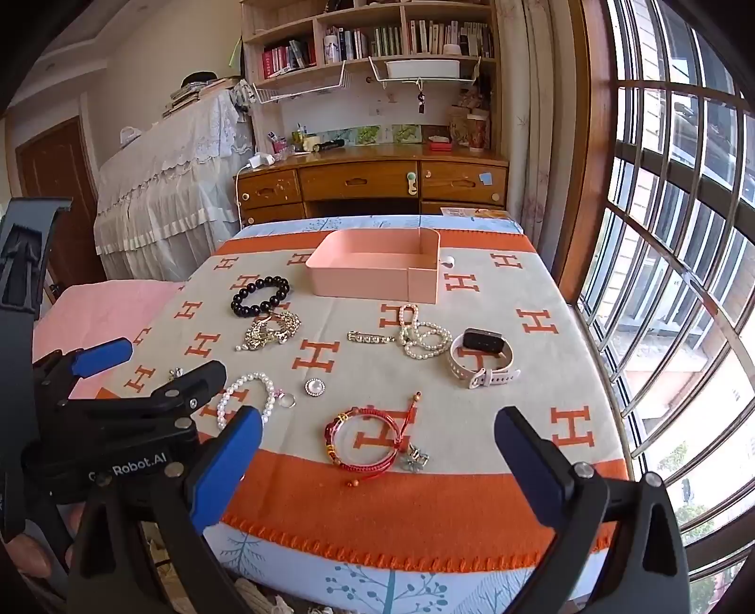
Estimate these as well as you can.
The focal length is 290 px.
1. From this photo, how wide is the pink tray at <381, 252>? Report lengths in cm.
19.1
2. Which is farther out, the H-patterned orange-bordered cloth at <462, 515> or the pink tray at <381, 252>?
pink tray
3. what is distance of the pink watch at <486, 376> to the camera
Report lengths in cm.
25.7
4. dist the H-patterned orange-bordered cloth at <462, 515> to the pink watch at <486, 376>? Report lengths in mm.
130
